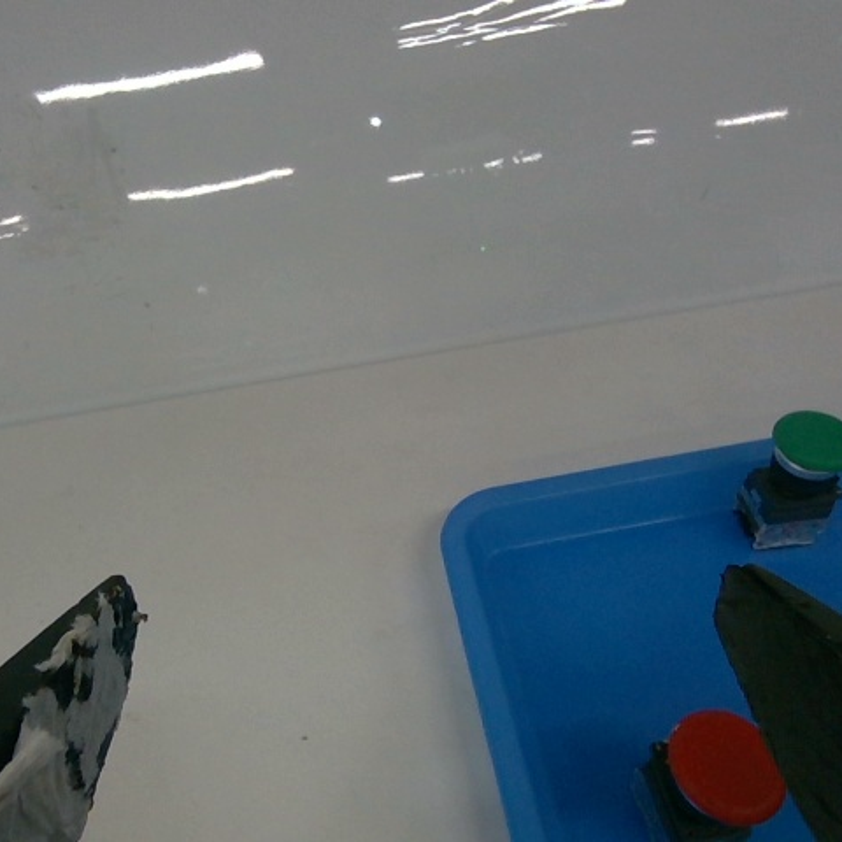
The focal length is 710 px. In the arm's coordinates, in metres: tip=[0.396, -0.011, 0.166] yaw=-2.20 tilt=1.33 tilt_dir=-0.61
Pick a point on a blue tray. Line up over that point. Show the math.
Blue tray: at (530, 597)
Going straight down, the gripper lands: below the picture
Gap right in the picture ≈ 0.048 m
Gap up in the picture ≈ 0.152 m
Picture right, in the arm's axes = (cos(yaw), sin(yaw)) = (cos(-2.20), sin(-2.20)) = (-0.589, -0.808)
Picture up, in the arm's axes = (-sin(yaw), cos(yaw)) = (0.808, -0.589)
Move = gap right × picture right + gap up × picture up = 0.048 × (-0.589, -0.808) + 0.152 × (0.808, -0.589) = (0.095, -0.128) m
New position = tip + move = (0.396, -0.011) + (0.095, -0.128) = (0.491, -0.139) m
Length of the move = √(0.095² + (-0.128)²) = 0.159 m
Lined up before moving (within 0.02 m)? 0.159 ≥ 0.02, so no
